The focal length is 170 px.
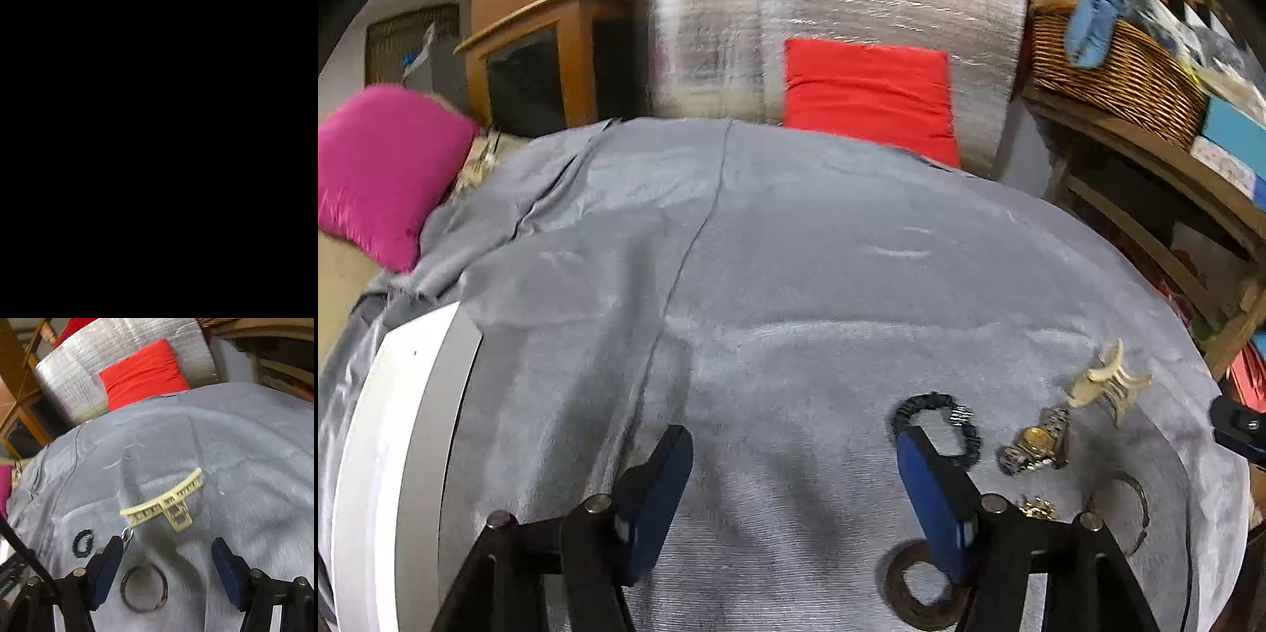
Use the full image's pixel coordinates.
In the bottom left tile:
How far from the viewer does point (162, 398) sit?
0.64 m

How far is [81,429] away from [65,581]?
28.15 inches

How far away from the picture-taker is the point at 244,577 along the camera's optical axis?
6.3 cm

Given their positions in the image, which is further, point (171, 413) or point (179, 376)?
point (179, 376)

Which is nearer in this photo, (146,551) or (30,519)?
(146,551)

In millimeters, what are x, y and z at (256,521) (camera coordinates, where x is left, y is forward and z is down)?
(-114, 166, 51)

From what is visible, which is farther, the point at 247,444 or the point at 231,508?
the point at 247,444

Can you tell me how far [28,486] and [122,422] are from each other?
1.731 ft

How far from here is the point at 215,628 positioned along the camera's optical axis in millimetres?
93

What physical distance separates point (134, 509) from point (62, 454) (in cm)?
57.6

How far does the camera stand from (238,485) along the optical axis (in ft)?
0.71

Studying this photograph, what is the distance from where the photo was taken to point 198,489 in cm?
24.4

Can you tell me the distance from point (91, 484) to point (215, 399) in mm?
403

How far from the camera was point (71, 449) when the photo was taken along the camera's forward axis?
620 mm

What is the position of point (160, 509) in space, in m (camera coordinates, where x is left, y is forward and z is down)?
(-0.005, 0.219, 0.046)

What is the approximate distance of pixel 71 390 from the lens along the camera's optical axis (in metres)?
0.90

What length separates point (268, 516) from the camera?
0.530 feet
